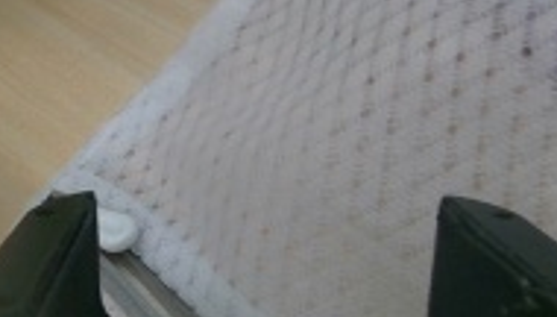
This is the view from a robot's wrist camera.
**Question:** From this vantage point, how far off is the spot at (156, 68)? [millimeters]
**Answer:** about 189 millimeters

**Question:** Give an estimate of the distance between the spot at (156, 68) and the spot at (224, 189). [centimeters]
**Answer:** about 4.7 centimeters

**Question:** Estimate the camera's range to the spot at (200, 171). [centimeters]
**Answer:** about 17.0 centimeters

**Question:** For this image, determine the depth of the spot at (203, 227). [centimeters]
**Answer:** about 16.3 centimeters

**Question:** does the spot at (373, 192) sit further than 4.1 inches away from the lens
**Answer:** yep

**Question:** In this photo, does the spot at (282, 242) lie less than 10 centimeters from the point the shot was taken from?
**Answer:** nope

